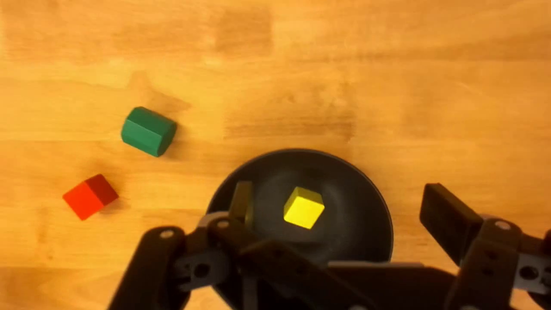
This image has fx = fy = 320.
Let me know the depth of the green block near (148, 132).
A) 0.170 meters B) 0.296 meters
B
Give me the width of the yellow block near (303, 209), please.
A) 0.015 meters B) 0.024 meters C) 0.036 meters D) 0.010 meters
C
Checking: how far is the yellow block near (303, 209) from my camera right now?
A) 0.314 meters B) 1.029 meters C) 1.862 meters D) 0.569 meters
A
